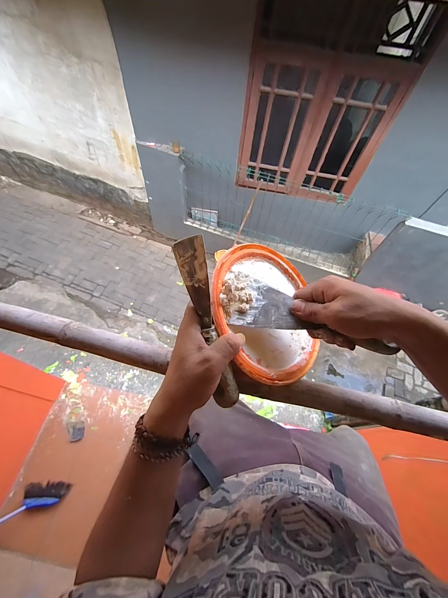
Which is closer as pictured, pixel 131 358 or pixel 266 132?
pixel 131 358

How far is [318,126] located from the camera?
2.19 metres

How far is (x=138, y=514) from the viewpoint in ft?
0.81

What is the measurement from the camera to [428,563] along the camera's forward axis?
1.28 m

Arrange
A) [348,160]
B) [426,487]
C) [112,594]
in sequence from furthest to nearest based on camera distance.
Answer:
[348,160]
[426,487]
[112,594]

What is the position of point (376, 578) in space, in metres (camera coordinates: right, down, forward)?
(0.127, 0.233, 0.212)

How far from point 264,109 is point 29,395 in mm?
3047

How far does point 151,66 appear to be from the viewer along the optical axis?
2057 mm

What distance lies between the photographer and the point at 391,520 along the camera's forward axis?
46.1 centimetres

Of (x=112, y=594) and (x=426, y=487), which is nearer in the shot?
(x=112, y=594)

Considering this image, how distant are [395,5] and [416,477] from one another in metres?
2.74

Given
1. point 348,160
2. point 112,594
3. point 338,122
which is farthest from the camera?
point 348,160

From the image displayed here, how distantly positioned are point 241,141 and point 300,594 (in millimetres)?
2782

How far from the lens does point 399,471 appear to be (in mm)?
1418

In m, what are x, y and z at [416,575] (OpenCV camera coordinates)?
(0.165, 0.238, 0.219)

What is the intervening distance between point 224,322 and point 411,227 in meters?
2.59

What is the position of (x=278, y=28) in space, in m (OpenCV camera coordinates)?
(0.349, -1.743, 1.640)

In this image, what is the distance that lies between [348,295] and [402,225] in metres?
2.53

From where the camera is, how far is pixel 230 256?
30.9 cm

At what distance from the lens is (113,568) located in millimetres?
245

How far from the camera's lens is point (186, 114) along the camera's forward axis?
2267mm

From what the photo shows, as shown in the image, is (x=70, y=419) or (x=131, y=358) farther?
(x=70, y=419)

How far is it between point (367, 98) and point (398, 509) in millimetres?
2840
